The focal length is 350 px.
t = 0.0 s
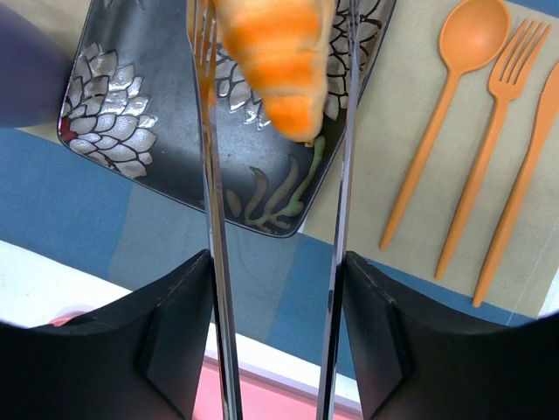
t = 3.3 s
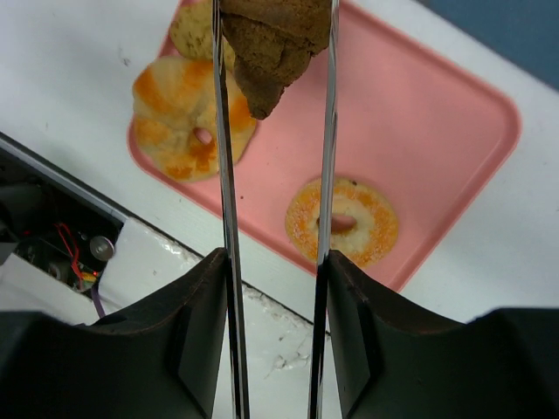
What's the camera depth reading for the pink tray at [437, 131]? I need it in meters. 0.293 m.
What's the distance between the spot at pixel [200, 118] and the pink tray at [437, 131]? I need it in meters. 0.204 m.
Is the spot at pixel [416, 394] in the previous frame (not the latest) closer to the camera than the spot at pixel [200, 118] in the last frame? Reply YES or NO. YES.
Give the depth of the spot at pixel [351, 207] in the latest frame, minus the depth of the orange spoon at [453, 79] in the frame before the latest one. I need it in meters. 0.062 m.
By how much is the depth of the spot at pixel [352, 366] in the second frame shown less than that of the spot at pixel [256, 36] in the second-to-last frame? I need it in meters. 0.096 m.
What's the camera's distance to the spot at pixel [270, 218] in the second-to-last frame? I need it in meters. 0.241 m.
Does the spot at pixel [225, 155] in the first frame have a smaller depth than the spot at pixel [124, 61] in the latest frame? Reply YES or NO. YES.
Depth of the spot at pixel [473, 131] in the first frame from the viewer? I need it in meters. 0.236 m.
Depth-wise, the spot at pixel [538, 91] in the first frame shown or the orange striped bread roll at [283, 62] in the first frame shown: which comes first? The orange striped bread roll at [283, 62] in the first frame shown.
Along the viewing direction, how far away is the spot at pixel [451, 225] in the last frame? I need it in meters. 0.309 m.
